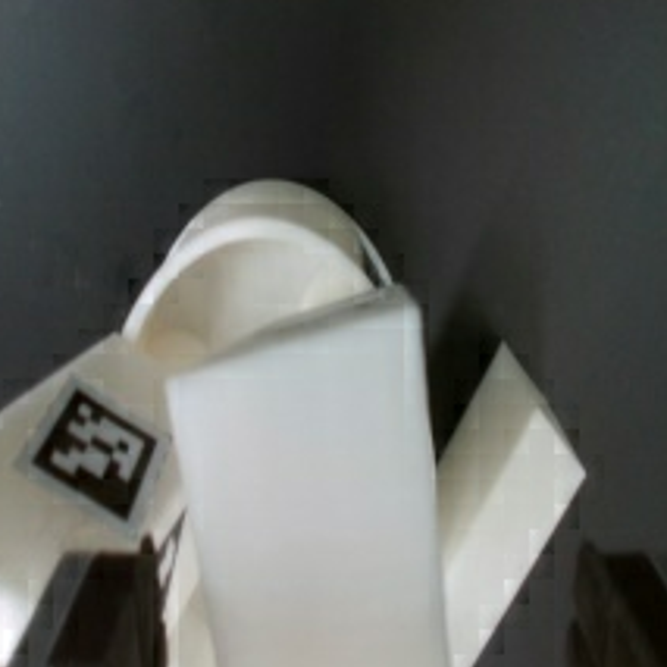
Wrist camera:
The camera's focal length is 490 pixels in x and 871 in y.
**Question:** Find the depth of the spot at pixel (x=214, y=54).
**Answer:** 154 millimetres

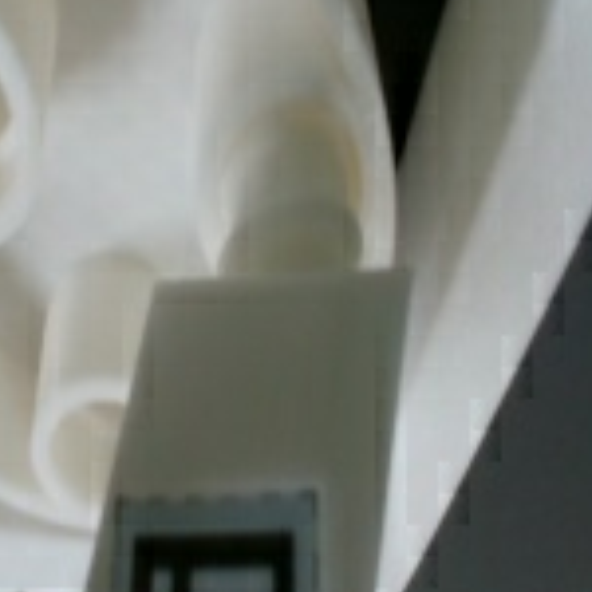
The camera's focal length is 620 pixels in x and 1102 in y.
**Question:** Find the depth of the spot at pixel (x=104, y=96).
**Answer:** 118 millimetres

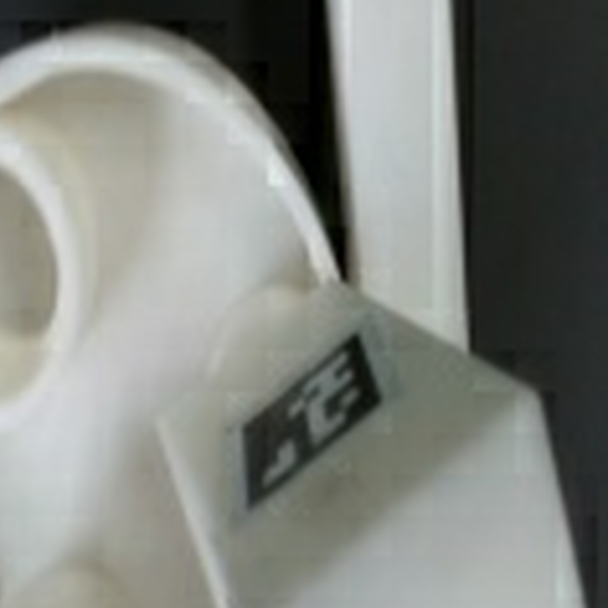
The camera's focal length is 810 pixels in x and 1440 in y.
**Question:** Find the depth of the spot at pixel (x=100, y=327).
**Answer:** 177 millimetres

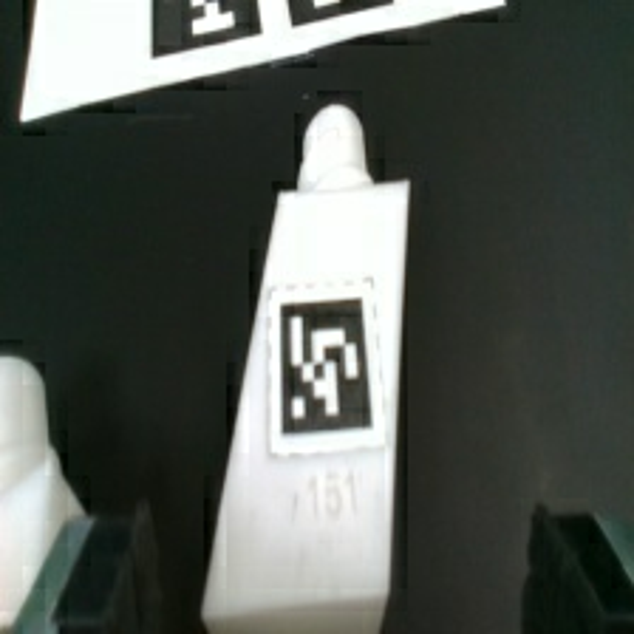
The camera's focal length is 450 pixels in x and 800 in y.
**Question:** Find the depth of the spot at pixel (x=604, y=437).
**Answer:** 135 millimetres

